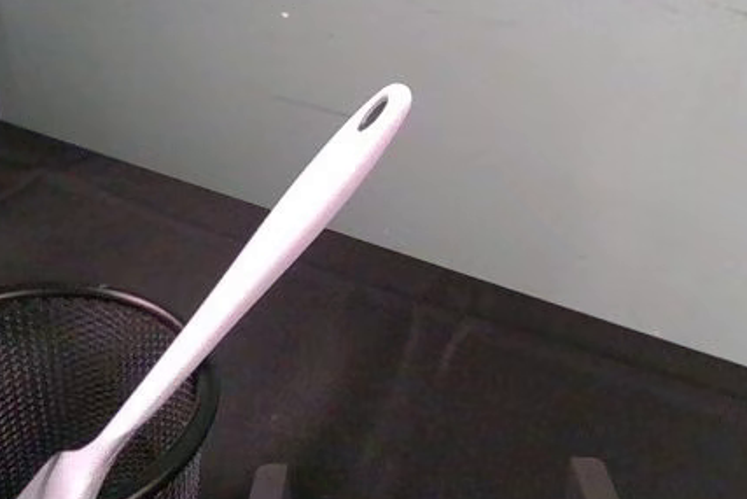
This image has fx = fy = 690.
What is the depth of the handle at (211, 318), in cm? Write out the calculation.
Real span ≈ 13.0 cm
Edges: (103, 447), (407, 88)
Apparent span = √((407 - 103)² + (447 - 88)²) = 470 px
Distance from the camera = focal length × real span / apparent span = 690 × 13.0 / 470 = 19.1 cm
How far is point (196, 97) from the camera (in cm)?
79.6
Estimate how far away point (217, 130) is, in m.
0.81
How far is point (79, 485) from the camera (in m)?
0.19
